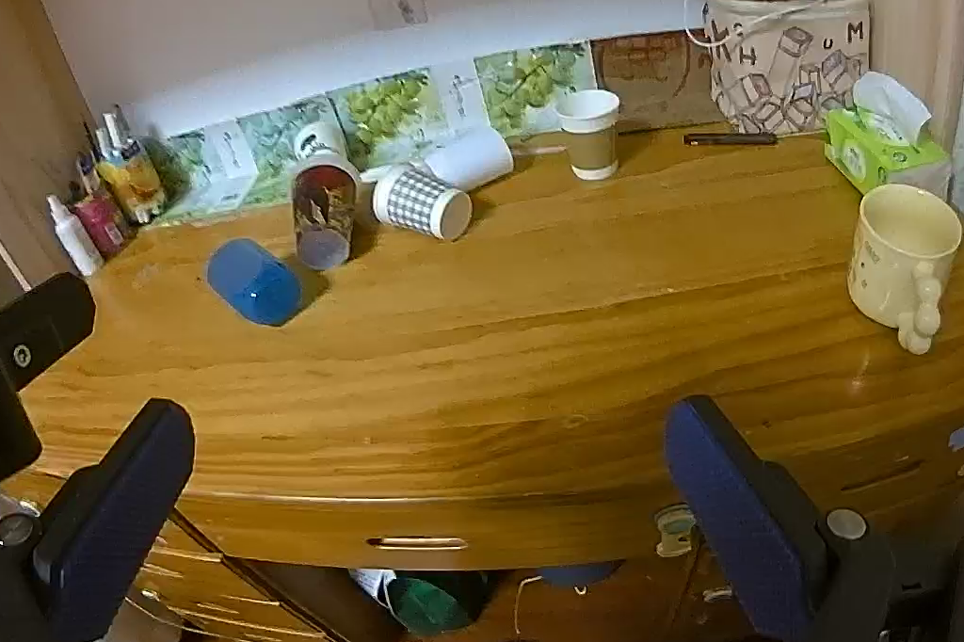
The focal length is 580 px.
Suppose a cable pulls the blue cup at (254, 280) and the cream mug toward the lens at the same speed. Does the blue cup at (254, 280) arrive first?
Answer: No
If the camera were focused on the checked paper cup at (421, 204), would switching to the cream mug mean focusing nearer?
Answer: Yes
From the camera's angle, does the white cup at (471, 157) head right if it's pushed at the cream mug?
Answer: Yes
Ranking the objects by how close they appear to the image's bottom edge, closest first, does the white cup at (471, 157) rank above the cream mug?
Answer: No
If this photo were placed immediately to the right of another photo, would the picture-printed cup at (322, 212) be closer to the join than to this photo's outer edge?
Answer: Yes
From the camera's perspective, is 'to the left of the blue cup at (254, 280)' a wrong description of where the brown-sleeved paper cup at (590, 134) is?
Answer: Yes
